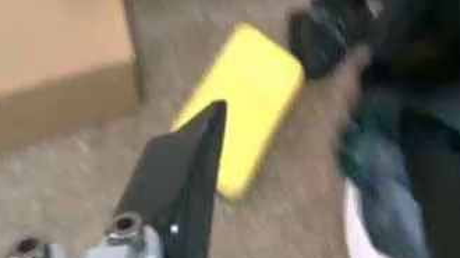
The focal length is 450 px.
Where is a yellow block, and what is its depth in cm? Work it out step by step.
Position in the image: (243, 106)
Edges: (197, 85), (273, 134)
Span in pixels = sqrt((273 - 197)**2 + (134 - 85)**2) = 90 px
Physical span ~ 7.0 cm
Depth = focal length * physical span / span in pixels = 450 * 7.0 / 90 = 35.0 cm
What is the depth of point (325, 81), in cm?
42.6
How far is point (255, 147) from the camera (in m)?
0.36
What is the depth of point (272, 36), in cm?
43.5
